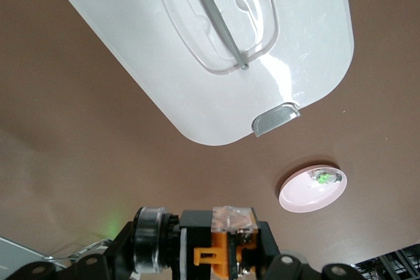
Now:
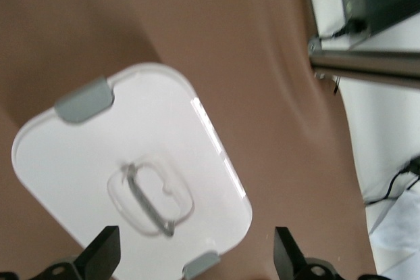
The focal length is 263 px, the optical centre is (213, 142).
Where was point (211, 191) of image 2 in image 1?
[305, 6]
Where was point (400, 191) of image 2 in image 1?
out of view
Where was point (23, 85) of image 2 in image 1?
out of view
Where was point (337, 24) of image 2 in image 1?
out of view
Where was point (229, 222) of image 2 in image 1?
[321, 62]
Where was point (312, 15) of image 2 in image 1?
out of view
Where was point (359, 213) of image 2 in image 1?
out of view
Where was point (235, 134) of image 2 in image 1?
out of view
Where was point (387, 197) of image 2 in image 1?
out of view
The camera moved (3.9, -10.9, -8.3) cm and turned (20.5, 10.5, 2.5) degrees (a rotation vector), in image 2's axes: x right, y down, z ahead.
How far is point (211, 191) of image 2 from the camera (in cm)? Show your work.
In image 1: (305, 6)
Lens distortion: small
Without the rotation = (305, 6) rotated by (-20.5, -10.5, -2.5) degrees = (243, 111)
Parallax in y = 111 - 191 = -80 px
Pixels from centre = 111 - 142 = -31 px
Depth = (focal length * move down - pixels from centre * move ahead) / parallax = (263 * (-10.9) - (-31) * (-8.3)) / (-80) = (-2866.7 - 257.3) / (-80) = -3124 / (-80) = 39.0 cm
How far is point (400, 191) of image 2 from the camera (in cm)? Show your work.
In image 1: out of view, so can't triangulate
Depth by eye ≈ 76.7 cm
